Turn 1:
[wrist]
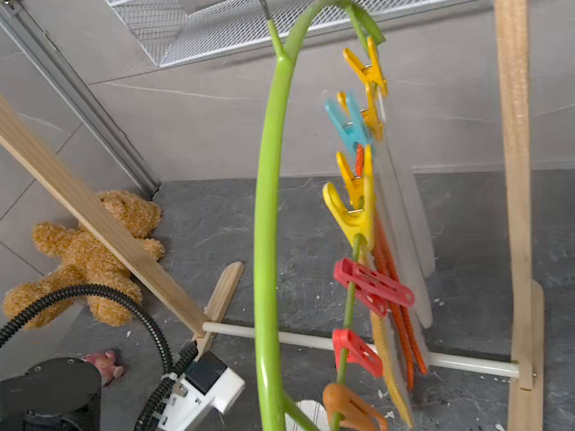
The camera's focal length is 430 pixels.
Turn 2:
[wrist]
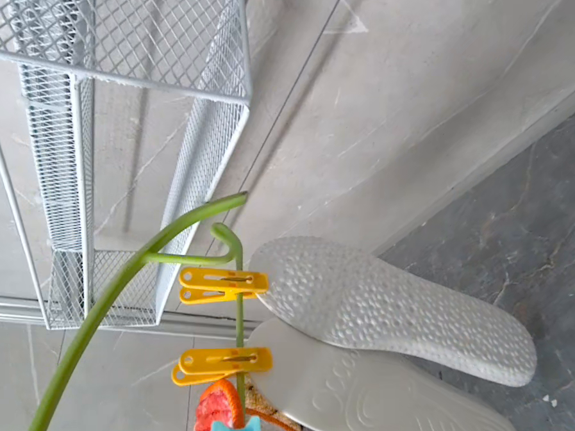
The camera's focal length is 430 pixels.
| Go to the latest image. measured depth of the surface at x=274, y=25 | 34 centimetres |
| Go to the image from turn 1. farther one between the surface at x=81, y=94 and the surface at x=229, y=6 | the surface at x=81, y=94 |
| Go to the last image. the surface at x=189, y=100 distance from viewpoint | 41 centimetres |
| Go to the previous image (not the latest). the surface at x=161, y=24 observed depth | 58 centimetres |
